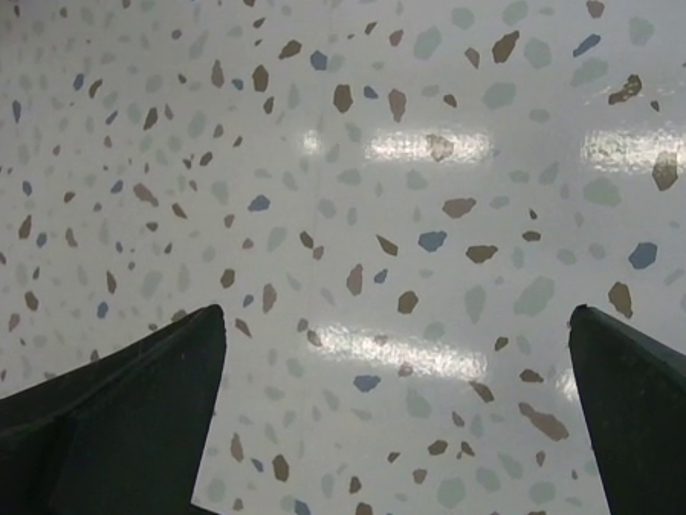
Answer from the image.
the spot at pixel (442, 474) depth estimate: 36 cm
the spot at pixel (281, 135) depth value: 42 cm
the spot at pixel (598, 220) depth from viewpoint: 31 cm
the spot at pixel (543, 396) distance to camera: 33 cm
